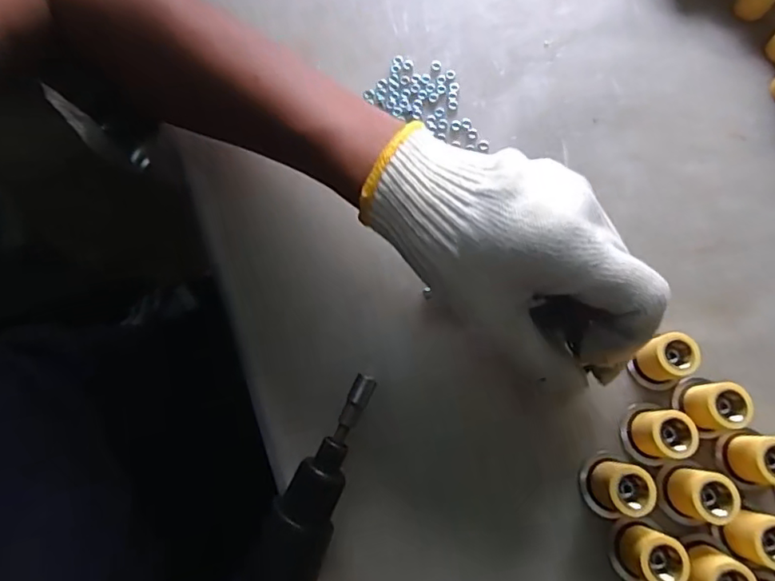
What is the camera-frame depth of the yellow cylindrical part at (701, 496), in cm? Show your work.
Edges: (662, 497), (741, 497)
Actual span across the line of sight ≈ 3.9 cm
Span in pixels = 741 − 662 = 79 px
Focal length ≈ 550 px
Distance from the camera = focal length × actual span ÷ span in pixels = 550 × 3.9 ÷ 79 = 27.2 cm
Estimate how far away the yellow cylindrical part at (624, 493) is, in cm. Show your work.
Edges: (581, 489), (657, 489)
Actual span across the line of sight ≈ 3.7 cm
Span in pixels = 657 − 581 = 76 px
Distance from the camera = focal length × actual span ÷ span in pixels = 550 × 3.7 ÷ 76 = 26.8 cm
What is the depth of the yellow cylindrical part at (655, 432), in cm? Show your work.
Edges: (621, 435), (699, 435)
Actual span across the line of sight ≈ 3.9 cm
Span in pixels = 699 − 621 = 78 px
Distance from the camera = focal length × actual span ÷ span in pixels = 550 × 3.9 ÷ 78 = 27.5 cm
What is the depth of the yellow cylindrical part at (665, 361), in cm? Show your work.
Edges: (640, 385), (692, 338)
Actual span across the line of sight ≈ 3.7 cm
Span in pixels = √((692 − 640)² + (385 − 338)²) = 70 px
Distance from the camera = focal length × actual span ÷ span in pixels = 550 × 3.7 ÷ 70 = 29.1 cm
